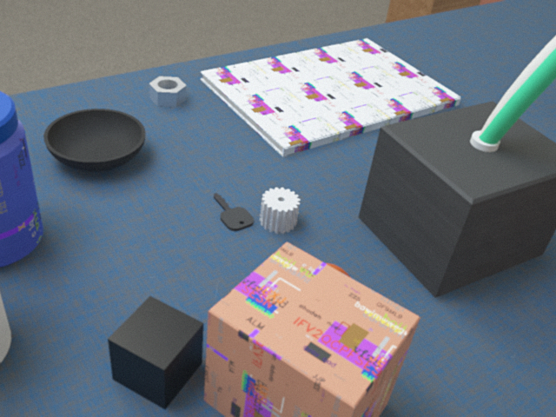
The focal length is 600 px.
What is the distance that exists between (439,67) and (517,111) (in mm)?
364

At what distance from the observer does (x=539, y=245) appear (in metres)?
0.47

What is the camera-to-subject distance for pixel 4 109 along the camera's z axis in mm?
373

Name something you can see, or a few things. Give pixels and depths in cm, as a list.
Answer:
- box (304, 343): 29.5 cm
- key (234, 215): 48.5 cm
- nut (168, 91): 60.0 cm

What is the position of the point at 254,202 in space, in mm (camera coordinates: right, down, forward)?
(-19, -5, 505)

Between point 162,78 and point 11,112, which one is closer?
point 11,112

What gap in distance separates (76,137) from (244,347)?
32.0 centimetres

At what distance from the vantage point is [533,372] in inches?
15.70

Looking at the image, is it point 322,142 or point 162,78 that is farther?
point 162,78

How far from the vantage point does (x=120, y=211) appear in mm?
479

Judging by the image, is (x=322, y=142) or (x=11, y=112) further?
(x=322, y=142)

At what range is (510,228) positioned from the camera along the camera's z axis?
1.414ft

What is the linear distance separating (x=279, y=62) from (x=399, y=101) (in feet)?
0.47

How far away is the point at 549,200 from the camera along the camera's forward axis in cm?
43.5

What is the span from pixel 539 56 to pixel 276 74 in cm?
32.0

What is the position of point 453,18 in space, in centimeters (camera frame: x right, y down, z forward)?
(25.6, -27.6, 88.2)

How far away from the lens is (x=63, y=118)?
21.00 inches

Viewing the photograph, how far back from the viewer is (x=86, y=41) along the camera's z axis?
107.75 inches
